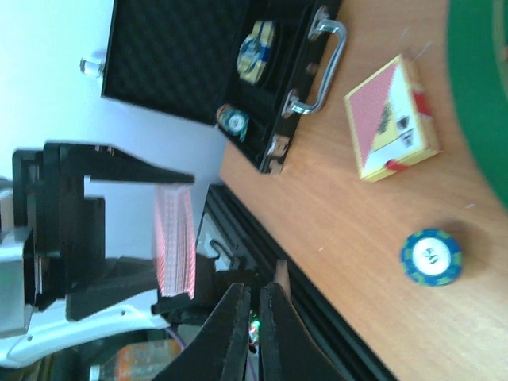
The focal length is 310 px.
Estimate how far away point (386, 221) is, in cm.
28.2
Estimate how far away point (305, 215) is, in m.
0.387
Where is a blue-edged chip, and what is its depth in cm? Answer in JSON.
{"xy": [431, 254], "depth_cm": 22.2}
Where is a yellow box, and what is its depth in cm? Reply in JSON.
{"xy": [389, 114], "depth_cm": 26.6}
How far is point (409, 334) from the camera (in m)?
0.251
